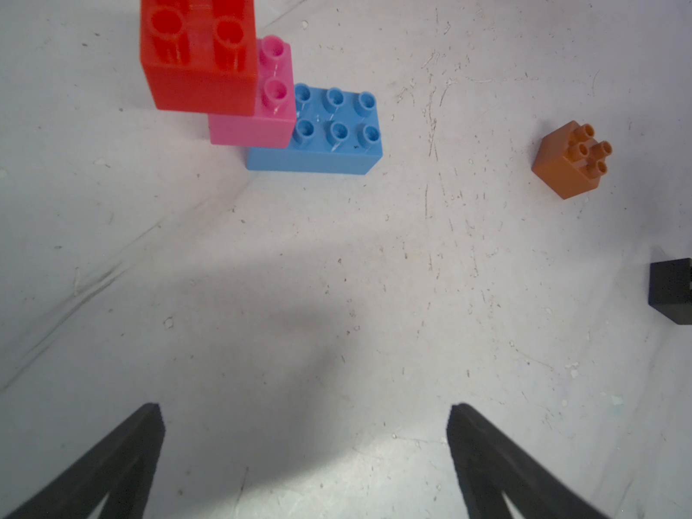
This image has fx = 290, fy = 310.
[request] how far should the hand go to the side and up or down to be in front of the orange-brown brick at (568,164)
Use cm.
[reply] Move 16.1 centimeters to the right and 5.4 centimeters up to align with the orange-brown brick at (568,164).
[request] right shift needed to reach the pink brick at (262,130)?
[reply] no
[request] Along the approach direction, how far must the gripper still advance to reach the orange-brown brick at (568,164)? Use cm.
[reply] The orange-brown brick at (568,164): 12.2 centimeters.
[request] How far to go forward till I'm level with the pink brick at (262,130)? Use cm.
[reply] 5.7 centimeters along the approach axis.
